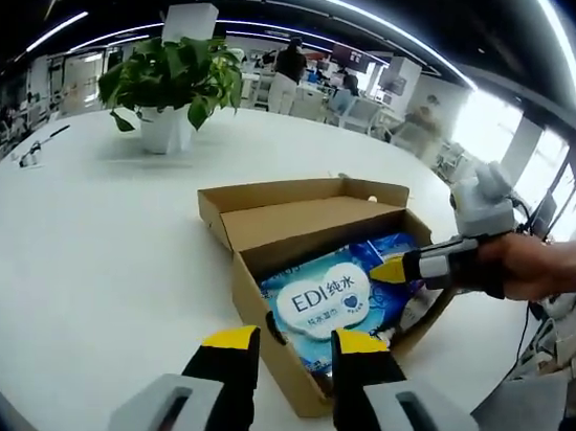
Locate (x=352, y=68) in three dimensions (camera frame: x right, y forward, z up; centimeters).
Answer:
(87.8, 251.5, 209.3)

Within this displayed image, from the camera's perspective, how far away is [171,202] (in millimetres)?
351

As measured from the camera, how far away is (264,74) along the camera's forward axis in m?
2.425

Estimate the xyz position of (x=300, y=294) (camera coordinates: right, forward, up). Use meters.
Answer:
(0.013, 0.227, -0.085)

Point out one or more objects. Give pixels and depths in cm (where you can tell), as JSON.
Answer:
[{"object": "brown cardboard shoe box", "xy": [265, 305], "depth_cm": 15.5}, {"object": "potted plant", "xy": [171, 86], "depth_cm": 33.5}, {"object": "white worktop", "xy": [76, 237]}, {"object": "blue-and-white wipes pack", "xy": [323, 305], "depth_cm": 21.9}]

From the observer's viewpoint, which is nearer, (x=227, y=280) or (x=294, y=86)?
(x=227, y=280)

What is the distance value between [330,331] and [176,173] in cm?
41.6

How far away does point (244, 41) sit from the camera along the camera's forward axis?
14.442 ft

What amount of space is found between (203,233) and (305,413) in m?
0.271

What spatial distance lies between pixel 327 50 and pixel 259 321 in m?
6.352

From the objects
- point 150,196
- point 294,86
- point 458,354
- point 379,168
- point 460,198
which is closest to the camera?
point 460,198

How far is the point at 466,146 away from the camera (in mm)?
3339

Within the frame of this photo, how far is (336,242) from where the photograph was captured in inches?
10.67

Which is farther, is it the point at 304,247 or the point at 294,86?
the point at 294,86

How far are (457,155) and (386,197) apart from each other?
438.9 cm

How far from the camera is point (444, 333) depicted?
0.252 m

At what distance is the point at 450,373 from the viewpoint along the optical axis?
7.60 inches

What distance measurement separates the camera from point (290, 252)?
0.765ft
